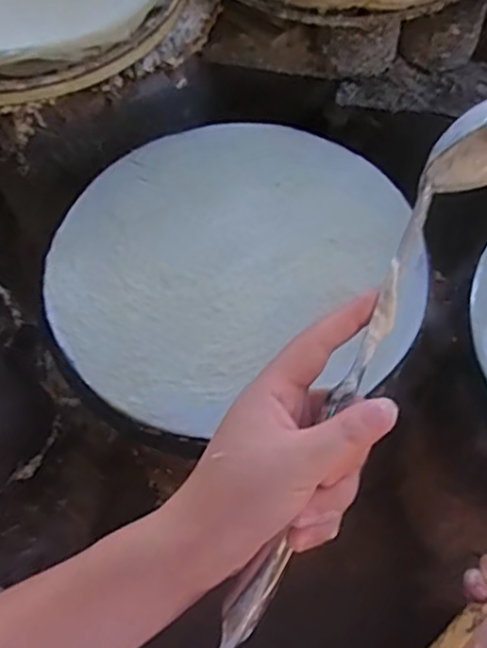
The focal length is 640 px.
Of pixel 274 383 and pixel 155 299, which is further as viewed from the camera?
pixel 155 299

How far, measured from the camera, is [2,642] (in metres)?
0.30

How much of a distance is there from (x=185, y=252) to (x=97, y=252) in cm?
8.8

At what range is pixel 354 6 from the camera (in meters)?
0.67

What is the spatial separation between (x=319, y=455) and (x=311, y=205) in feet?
1.39

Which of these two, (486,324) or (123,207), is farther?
(123,207)

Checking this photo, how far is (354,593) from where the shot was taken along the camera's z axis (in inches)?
51.87

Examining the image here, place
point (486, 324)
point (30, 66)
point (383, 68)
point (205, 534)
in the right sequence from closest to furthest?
1. point (205, 534)
2. point (486, 324)
3. point (30, 66)
4. point (383, 68)

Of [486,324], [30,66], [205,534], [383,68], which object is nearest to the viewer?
[205,534]

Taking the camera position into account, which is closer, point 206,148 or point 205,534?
point 205,534

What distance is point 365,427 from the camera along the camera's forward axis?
28.9cm

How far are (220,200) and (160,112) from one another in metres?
0.26

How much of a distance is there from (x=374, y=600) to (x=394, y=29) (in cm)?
107.2

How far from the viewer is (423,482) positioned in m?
0.86

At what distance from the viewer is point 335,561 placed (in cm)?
134.1

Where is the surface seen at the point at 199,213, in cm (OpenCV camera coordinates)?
(-4.4, -11.6, 67.9)

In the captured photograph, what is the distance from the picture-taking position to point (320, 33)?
2.489 ft

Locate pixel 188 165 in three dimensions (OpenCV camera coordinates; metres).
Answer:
(-0.059, -0.175, 0.718)

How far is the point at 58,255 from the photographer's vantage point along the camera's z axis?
66.7 cm

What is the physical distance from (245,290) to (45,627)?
0.37 metres

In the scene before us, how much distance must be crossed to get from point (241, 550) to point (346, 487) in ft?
0.18

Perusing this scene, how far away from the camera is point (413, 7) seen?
674 millimetres

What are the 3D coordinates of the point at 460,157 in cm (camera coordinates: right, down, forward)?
(11.8, -9.0, 33.7)
